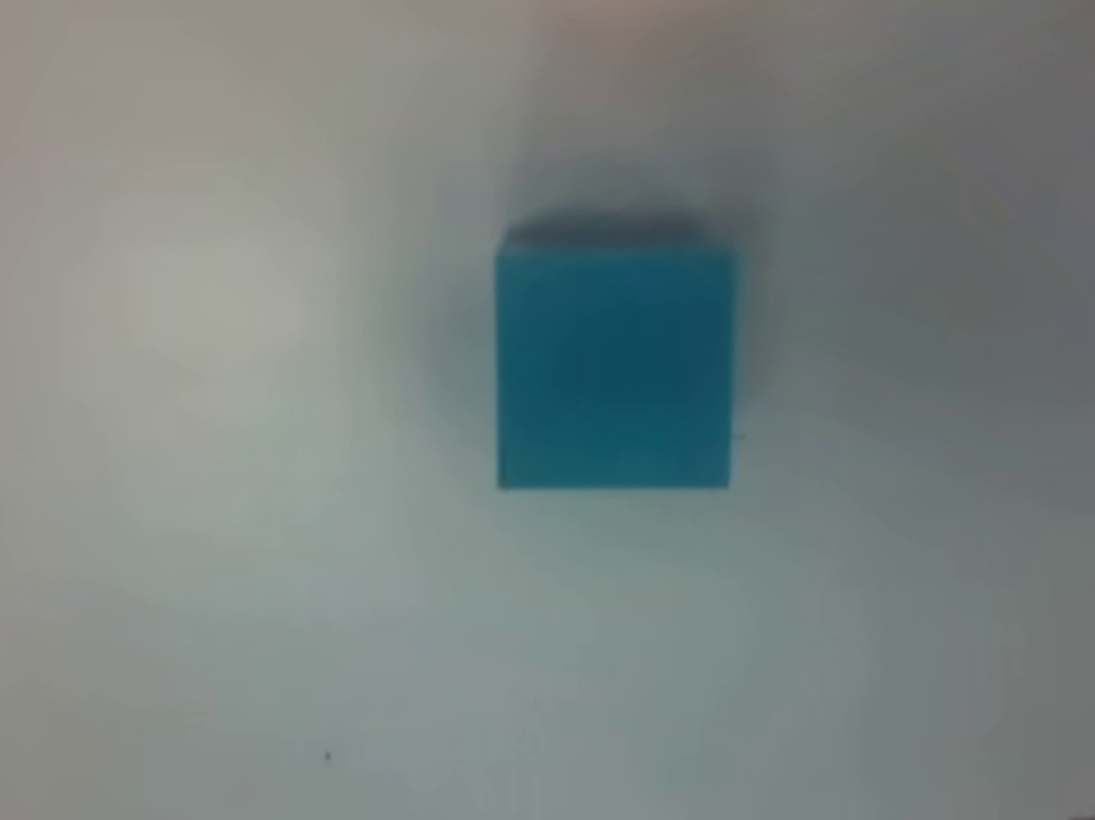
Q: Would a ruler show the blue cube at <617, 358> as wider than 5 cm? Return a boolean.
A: false
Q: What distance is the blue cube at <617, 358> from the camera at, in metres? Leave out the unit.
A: 0.230
